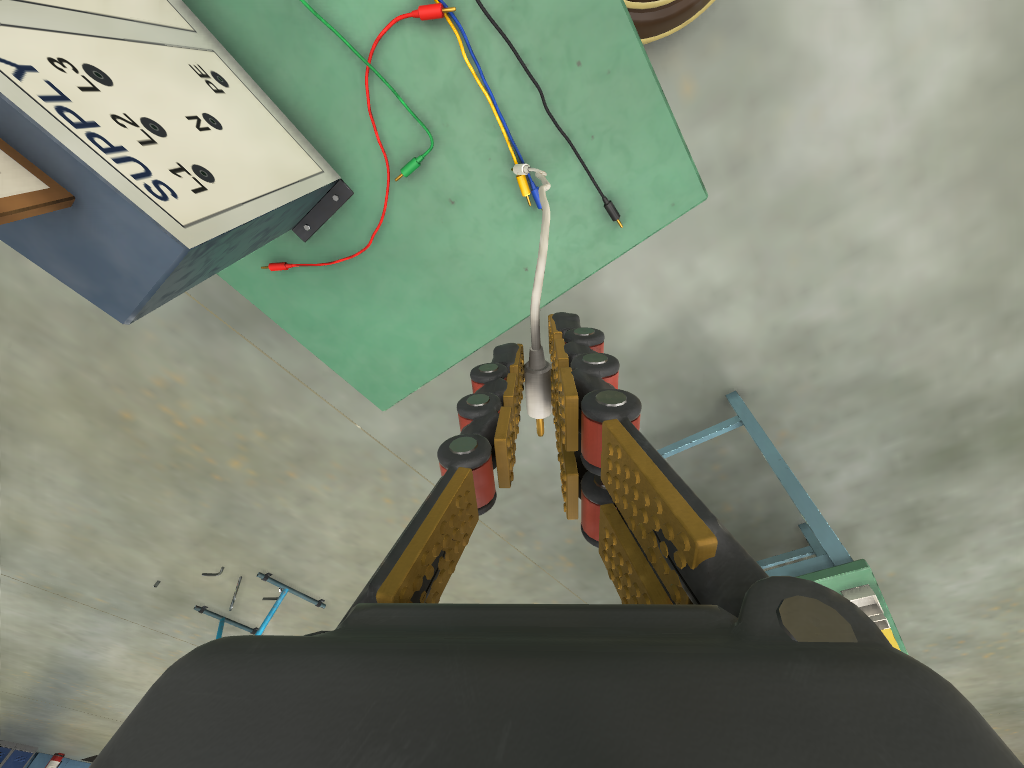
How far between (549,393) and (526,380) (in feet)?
0.043

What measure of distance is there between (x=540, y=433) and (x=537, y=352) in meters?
0.049

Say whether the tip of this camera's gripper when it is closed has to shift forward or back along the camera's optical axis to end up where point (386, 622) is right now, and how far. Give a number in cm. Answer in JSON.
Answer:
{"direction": "back", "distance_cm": 11.5}

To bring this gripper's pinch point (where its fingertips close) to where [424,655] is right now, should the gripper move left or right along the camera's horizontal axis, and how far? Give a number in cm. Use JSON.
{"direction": "left", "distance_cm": 2.1}

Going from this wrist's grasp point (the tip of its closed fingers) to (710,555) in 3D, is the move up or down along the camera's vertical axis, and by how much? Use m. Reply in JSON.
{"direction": "down", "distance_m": 0.029}

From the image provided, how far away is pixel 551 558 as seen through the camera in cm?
271.6

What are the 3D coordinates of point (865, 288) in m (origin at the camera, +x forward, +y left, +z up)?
(1.528, -1.353, 0.366)

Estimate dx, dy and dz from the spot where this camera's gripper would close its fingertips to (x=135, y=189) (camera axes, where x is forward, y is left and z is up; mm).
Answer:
(135, 297, 146)

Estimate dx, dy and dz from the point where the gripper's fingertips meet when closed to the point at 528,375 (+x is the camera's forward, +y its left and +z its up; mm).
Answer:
(13, 3, 1)

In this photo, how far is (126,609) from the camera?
3.401 metres

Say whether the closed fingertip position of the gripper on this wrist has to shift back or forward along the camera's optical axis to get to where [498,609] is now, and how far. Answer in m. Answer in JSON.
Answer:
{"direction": "back", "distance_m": 0.114}

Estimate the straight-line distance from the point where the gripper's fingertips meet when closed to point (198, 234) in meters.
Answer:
0.338

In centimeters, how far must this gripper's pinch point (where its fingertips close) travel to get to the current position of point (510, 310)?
53.6

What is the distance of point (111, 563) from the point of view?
295.0 centimetres

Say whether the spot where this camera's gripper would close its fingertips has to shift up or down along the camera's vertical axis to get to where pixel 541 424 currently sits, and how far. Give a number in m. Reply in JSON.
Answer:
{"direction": "down", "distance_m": 0.023}

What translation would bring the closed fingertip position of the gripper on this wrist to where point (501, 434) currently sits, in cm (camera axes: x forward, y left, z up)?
(-5.3, 1.4, -1.7)

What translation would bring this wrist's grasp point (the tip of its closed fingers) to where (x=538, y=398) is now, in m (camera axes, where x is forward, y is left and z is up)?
(0.018, -0.002, -0.009)

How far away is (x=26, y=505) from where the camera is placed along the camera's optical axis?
255.0 centimetres

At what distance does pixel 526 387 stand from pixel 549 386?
11 millimetres

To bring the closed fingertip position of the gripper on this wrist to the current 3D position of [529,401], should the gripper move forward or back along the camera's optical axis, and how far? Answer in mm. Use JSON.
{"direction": "forward", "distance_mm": 22}
